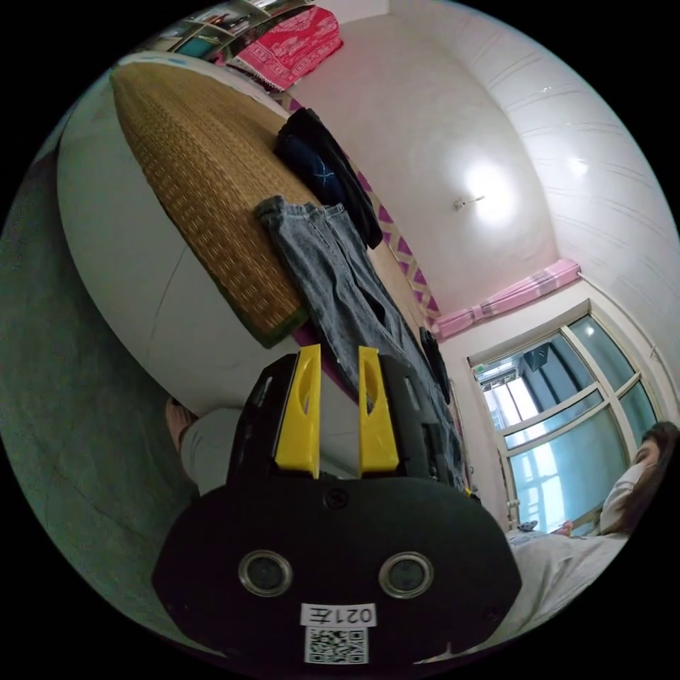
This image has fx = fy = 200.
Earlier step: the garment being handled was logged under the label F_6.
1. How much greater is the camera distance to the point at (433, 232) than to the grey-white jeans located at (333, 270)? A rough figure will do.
156 centimeters.
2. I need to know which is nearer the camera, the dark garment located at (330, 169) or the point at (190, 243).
The point at (190, 243).
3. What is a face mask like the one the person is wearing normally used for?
It is worn over the nose and mouth to help block germs or dust.
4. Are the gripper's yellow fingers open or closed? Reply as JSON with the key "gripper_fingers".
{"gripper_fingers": "open"}
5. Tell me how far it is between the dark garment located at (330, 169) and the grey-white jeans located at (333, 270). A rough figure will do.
33 centimeters.
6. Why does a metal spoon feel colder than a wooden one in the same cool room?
Metal conducts heat away from your hand faster than wood does.
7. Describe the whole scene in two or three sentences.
A black gripper with yellow fingers is held in front of a bed covered by a woven mat, with jeans and a dark garment lying on it. The room has pale walls, a window with pink fabric near it, and a red patterned cloth at the far end. A person wearing a face mask is partly visible at the right.
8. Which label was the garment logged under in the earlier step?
The garment was logged under the label F_6.
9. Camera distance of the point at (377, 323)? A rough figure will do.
40 centimeters.
